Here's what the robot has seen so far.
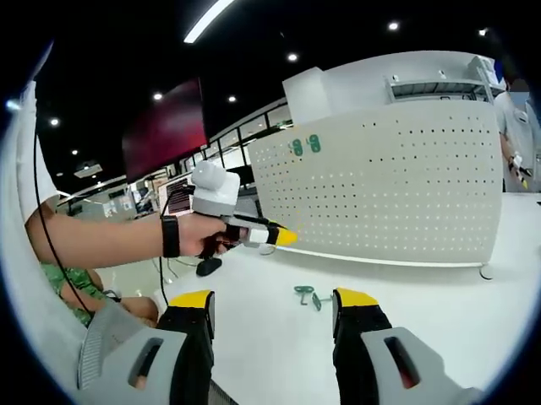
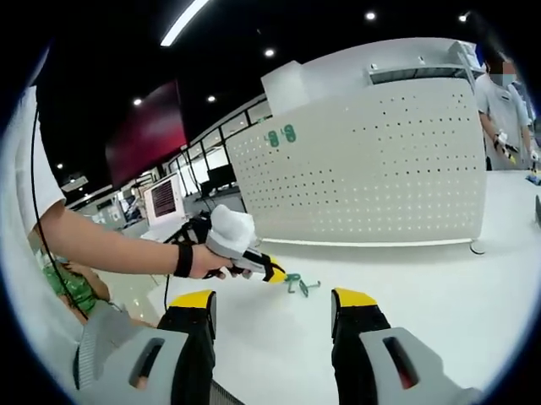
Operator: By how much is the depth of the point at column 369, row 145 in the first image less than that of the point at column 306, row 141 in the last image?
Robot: 0.075 m.
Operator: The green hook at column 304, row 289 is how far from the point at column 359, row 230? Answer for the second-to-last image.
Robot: ~0.195 m.
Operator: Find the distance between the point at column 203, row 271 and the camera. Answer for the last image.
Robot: ~0.275 m.
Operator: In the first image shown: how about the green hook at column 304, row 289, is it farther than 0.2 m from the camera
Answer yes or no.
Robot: Yes.
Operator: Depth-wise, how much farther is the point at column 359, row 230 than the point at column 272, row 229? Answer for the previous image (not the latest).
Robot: ~0.110 m.
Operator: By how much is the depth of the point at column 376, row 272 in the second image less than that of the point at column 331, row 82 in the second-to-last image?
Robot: 1.976 m.
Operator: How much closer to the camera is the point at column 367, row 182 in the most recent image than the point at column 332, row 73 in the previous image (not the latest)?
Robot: 1.852 m.
